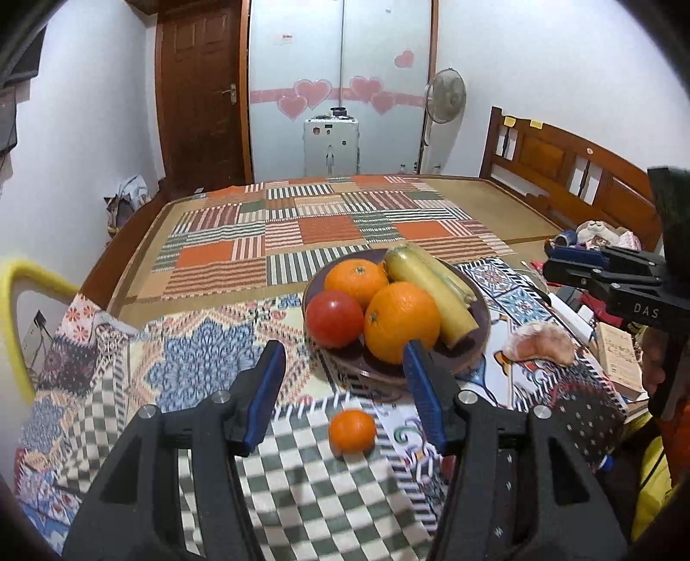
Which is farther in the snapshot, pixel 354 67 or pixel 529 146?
pixel 354 67

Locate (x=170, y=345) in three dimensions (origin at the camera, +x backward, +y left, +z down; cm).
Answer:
(-23.8, 19.3, 7.4)

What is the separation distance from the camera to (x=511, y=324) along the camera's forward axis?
274mm

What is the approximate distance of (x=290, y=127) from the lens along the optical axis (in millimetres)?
1771

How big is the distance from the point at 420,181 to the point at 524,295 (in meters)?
1.154

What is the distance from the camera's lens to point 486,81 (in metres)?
1.247

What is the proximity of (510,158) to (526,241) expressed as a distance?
788 mm

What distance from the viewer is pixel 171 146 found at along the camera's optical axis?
1.954 meters

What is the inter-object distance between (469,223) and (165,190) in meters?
1.383

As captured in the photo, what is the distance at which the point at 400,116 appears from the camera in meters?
1.910

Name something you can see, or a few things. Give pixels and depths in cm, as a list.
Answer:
- large orange (401, 322): 18.9 cm
- red tomato-like fruit (334, 318): 20.4 cm
- round dark brown plate (483, 311): 25.6 cm
- small orange mandarin (352, 432): 15.8 cm

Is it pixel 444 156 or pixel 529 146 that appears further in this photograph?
pixel 444 156

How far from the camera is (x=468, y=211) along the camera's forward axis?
1.036 metres

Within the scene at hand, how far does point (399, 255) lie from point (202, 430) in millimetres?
229

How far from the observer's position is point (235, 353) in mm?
241

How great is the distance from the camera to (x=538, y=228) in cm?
100.1

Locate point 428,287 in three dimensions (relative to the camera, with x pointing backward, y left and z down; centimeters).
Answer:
(-23.7, -7.6, 0.8)

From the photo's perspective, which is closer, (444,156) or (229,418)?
(229,418)
